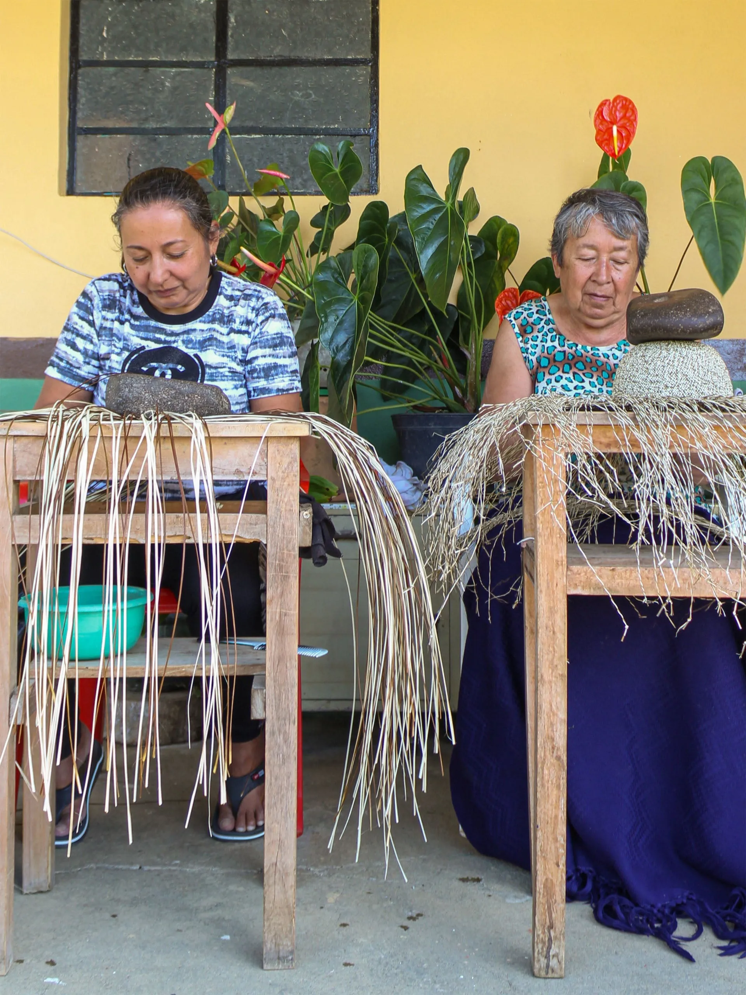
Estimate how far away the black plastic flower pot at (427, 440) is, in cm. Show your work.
Opposite edges: (391, 416), (473, 416)
Real span ≈ 14.7 cm
Span in pixels = 473 − 391 = 82 px
Focal length ≈ 2160 px
Depth = focal length × real span ÷ span in pixels = 2160 × 14.7 ÷ 82 = 387.2 cm
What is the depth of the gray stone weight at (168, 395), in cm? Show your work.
Opposite edges: (104, 394), (226, 395)
Real span ≈ 16.0 cm
Span in pixels = √((226 − 104)² + (395 − 394)²) = 122 px
Depth = focal length × real span ÷ span in pixels = 2160 × 16.0 ÷ 122 = 283.3 cm
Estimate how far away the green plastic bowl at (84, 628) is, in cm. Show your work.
Opposite edges: (18, 605), (146, 605)
Real span ≈ 16.7 cm
Span in pixels = 146 − 18 = 128 px
Depth = focal length × real span ÷ span in pixels = 2160 × 16.7 ÷ 128 = 281.8 cm
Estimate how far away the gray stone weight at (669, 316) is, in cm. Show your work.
Opposite edges: (626, 319), (723, 312)
Real span ≈ 12.7 cm
Span in pixels = √((723 − 626)² + (319 − 312)²) = 97 px
Depth = focal length × real span ÷ span in pixels = 2160 × 12.7 ÷ 97 = 282.8 cm
